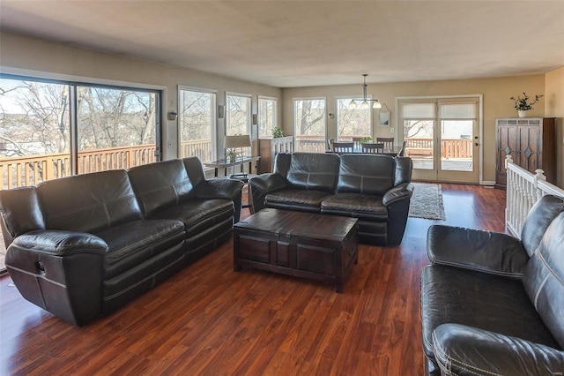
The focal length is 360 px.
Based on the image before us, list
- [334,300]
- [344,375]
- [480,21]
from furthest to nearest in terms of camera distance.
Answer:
[480,21] → [334,300] → [344,375]

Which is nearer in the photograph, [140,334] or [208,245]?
[140,334]

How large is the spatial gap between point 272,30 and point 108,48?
2.27 m

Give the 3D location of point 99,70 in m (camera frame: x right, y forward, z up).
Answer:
(-2.41, 4.71, 1.55)

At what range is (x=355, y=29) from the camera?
12.3 ft

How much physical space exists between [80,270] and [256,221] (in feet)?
5.18

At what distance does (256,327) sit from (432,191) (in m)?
5.85

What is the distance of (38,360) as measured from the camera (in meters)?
2.19

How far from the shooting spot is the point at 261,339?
7.89 ft

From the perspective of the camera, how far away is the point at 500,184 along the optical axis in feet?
25.7

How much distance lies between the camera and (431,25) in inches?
142

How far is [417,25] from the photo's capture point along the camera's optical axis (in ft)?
11.8

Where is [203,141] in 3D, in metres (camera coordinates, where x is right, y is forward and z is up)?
(-1.55, 7.00, 0.91)

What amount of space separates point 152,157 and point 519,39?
5348 mm

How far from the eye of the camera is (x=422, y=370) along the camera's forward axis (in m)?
2.07

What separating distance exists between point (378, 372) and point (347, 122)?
794 centimetres

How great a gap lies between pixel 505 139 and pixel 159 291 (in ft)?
24.9

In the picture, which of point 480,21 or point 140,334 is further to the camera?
point 480,21

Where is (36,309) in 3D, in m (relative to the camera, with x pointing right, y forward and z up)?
(-1.94, 2.82, -0.96)

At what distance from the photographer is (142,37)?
3969 millimetres

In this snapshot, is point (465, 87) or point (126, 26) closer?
point (126, 26)

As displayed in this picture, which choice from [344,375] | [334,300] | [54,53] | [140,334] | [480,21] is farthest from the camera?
[54,53]

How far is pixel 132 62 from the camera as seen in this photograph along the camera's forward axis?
520cm
